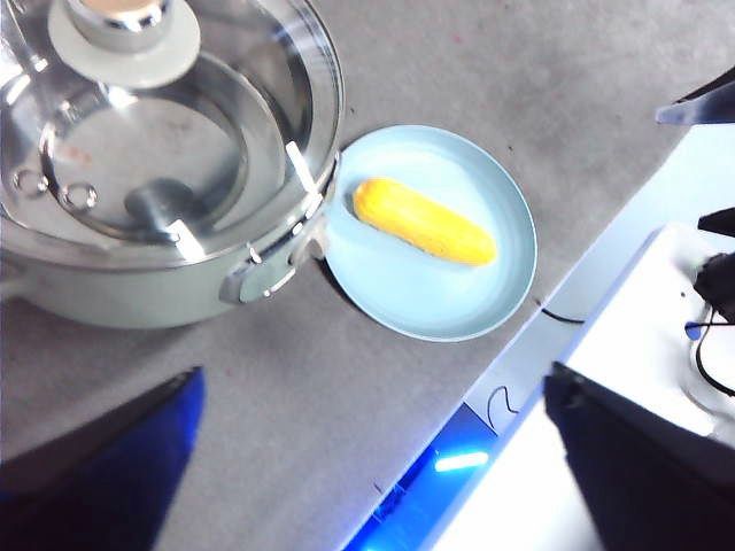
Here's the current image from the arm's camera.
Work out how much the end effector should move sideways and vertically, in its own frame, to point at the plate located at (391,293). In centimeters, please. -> 1.3 centimeters to the right; 9.3 centimeters down
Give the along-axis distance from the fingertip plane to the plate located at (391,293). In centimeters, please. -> 28.5 centimeters
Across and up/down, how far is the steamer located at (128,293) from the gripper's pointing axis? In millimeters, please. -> 133 millimeters to the left; 35 millimeters down
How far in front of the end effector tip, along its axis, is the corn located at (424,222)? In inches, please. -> 11.9 inches
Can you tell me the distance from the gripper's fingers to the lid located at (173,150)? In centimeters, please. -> 31.2 centimeters
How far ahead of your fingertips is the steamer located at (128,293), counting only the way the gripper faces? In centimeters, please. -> 14.5 centimeters
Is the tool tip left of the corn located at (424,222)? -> Yes
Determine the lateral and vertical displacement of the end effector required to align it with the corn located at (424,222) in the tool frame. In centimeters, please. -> 4.0 centimeters to the right; 3.6 centimeters down
